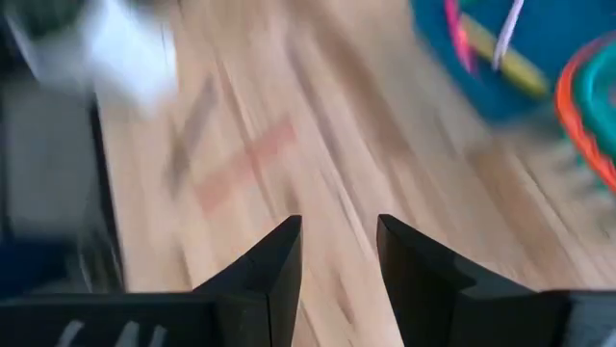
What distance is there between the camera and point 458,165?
334mm

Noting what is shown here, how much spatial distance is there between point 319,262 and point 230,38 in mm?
355

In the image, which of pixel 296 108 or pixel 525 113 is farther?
pixel 296 108

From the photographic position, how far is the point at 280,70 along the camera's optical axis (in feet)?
1.410

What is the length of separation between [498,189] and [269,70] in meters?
0.318

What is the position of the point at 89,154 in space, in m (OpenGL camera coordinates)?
(-0.352, 0.032, -0.488)

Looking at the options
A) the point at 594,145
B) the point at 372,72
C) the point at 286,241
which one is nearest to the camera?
the point at 286,241

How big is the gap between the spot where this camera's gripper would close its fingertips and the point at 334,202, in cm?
25.2

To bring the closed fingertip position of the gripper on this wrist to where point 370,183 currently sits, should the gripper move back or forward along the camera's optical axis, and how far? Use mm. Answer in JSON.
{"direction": "forward", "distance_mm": 246}

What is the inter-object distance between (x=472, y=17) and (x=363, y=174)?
0.230 meters

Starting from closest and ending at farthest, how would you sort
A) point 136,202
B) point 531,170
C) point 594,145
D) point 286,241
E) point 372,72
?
point 286,241, point 594,145, point 531,170, point 372,72, point 136,202

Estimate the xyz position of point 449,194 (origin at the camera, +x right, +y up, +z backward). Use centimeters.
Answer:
(14.4, -2.0, -32.9)

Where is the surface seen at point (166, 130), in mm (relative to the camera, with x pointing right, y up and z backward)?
(-218, 66, -459)

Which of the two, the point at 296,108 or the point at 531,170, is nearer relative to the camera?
the point at 531,170

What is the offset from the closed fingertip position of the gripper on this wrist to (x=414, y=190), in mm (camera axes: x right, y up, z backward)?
(99, 2, -231)

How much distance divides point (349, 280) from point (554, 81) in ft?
0.983

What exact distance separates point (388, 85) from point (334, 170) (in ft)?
0.401

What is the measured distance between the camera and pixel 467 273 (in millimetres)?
66

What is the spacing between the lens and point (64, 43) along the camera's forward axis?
14.11 inches

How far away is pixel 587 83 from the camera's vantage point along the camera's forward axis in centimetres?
23.4

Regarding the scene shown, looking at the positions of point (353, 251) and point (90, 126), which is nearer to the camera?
point (353, 251)

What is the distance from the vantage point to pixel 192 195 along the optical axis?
0.416 m

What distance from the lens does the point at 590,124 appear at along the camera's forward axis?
0.232 m

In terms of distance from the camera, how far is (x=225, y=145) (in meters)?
0.423

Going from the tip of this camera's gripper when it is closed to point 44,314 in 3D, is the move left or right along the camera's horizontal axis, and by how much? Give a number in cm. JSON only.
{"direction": "left", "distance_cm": 4.1}

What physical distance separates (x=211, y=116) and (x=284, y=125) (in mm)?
115

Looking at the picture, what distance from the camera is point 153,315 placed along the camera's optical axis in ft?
0.115
